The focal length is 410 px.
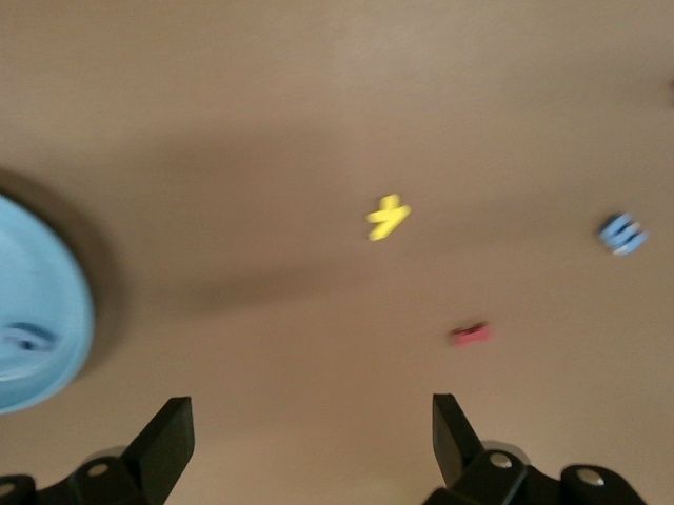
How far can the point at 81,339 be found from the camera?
319 millimetres

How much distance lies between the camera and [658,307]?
39.3 centimetres

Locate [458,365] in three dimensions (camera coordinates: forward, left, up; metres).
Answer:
(0.394, -0.115, -0.108)

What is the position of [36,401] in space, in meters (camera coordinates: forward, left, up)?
(0.331, 0.248, -0.121)

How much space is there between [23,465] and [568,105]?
578 mm

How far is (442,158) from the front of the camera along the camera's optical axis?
0.320m

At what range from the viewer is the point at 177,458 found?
0.135 m

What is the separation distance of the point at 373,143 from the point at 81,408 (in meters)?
0.350

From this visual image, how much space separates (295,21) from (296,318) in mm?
230

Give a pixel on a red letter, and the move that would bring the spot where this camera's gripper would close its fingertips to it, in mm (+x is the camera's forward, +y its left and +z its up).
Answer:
(470, 334), offset (212, -132, -14)

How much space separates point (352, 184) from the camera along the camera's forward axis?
320 mm

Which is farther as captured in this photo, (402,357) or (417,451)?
(417,451)

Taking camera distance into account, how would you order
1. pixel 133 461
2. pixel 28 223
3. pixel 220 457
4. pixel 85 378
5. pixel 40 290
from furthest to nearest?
pixel 220 457
pixel 85 378
pixel 40 290
pixel 28 223
pixel 133 461

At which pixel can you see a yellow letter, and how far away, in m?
(389, 217), 0.324 m

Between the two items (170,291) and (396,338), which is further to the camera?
(396,338)

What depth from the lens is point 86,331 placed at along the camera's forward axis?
1.034 feet

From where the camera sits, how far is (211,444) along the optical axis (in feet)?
1.305

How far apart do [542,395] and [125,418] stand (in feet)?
1.352

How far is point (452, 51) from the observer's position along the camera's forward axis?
11.51 inches
